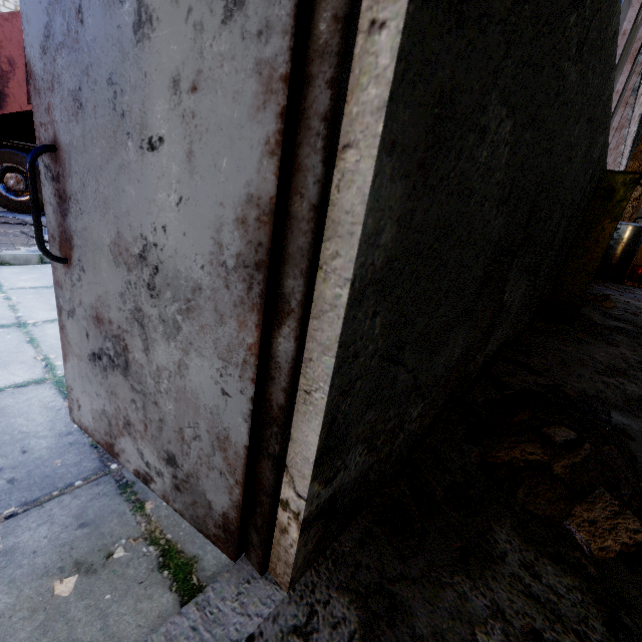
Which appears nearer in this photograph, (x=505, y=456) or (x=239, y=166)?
(x=239, y=166)

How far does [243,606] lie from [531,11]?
6.71 ft

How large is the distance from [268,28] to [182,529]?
66.5 inches

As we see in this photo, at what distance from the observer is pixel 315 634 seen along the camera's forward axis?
101cm

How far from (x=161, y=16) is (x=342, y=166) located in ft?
2.01

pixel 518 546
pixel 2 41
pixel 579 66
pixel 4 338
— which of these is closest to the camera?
pixel 518 546

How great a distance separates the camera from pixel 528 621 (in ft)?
3.76

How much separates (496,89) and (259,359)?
1.05 m

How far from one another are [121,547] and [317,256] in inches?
53.7

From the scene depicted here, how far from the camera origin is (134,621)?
1043 mm

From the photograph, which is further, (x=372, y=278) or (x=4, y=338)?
(x=4, y=338)

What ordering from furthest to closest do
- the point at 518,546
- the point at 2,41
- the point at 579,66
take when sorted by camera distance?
the point at 2,41, the point at 579,66, the point at 518,546

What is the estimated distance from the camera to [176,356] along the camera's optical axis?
3.50 ft

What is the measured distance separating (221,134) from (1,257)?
15.8 ft

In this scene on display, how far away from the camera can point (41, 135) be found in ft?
3.93

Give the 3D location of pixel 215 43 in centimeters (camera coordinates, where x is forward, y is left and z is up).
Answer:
(73, 24, 63)

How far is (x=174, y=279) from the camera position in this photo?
99 centimetres

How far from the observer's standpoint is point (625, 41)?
2662 millimetres

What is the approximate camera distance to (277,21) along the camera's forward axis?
0.64 metres

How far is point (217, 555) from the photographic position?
1271 millimetres

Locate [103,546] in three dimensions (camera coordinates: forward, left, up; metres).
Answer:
(1.23, 0.83, -0.87)

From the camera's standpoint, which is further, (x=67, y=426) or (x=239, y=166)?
(x=67, y=426)

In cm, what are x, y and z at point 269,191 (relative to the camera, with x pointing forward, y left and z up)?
(74, 12, 30)
